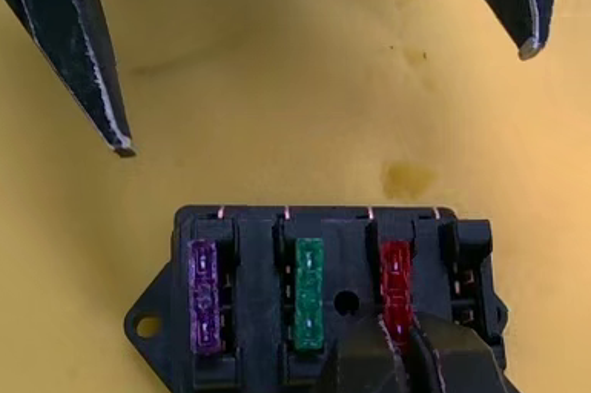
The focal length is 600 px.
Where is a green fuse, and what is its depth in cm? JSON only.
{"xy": [310, 293], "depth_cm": 11.9}
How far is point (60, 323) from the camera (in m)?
0.13
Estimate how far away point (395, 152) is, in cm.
15.3
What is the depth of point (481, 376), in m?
0.07
